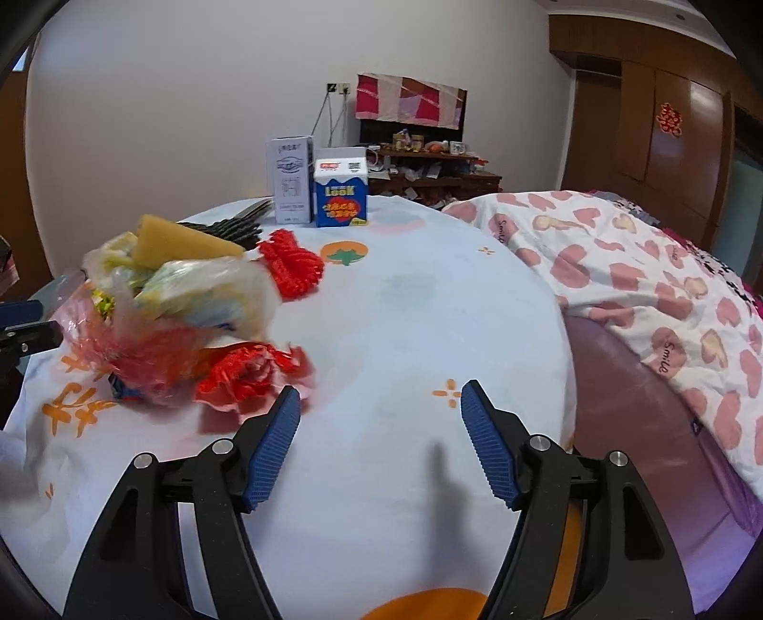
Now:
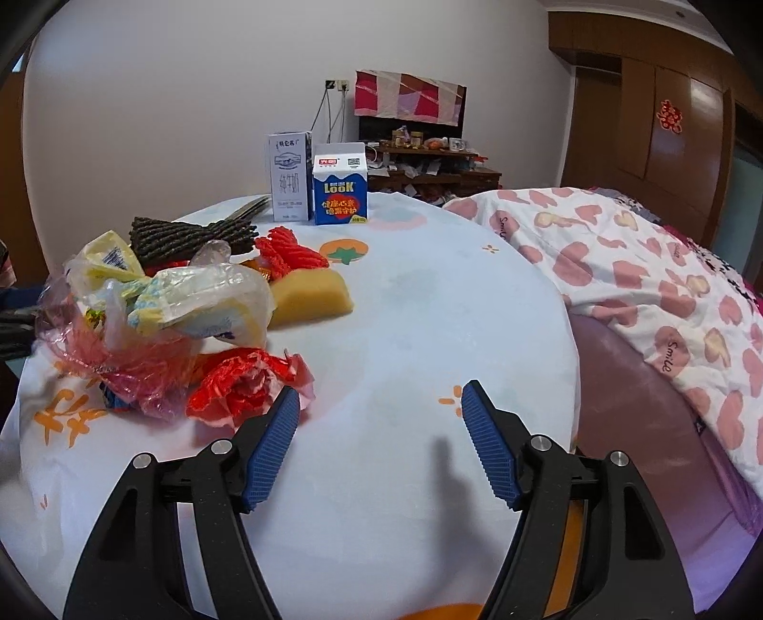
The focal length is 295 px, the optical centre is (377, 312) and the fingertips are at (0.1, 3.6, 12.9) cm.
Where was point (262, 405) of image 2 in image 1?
[266, 394]
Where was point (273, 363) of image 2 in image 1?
[277, 356]
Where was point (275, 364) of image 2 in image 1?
[279, 357]
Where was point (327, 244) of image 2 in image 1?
[328, 246]
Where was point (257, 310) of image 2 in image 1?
[258, 302]
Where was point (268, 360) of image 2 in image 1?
[273, 352]
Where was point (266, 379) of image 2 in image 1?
[270, 370]
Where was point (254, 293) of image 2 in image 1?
[256, 286]
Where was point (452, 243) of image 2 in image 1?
[450, 246]
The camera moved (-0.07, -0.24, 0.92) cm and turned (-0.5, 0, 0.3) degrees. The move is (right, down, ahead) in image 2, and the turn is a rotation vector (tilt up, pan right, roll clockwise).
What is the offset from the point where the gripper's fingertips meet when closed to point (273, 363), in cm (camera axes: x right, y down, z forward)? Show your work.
Match in image 1: (277, 356)
Lens distortion: small
Corrected for the turn = (277, 356) rotated by (0.5, 0, -0.3) degrees = (277, 354)
Parallax in y = 354 - 363 = -9 px, too small to triangulate
Depth ≈ 14.5 cm
Right of the camera ≈ -5.4 cm
Down from the camera ≈ 2.6 cm
Offset = (right, down, depth) - fingertips = (-5.4, 2.6, 14.5) - (0.1, 3.6, 12.9) = (-5.5, -1.0, 1.6) cm
Between the fingers? no
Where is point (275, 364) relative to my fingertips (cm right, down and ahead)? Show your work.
Match in image 1: (279, 357)
Lens distortion: small
Corrected for the turn = (279, 357) rotated by (0.5, 0, -0.3) degrees = (279, 355)
Parallax in y = 355 - 364 = -9 px, too small to triangulate
Depth ≈ 14.5 cm
Right of the camera ≈ -5.3 cm
Down from the camera ≈ 2.7 cm
Offset = (right, down, depth) - fingertips = (-5.3, 2.7, 14.5) - (0.1, 3.6, 12.9) = (-5.4, -0.9, 1.6) cm
Between the fingers? no
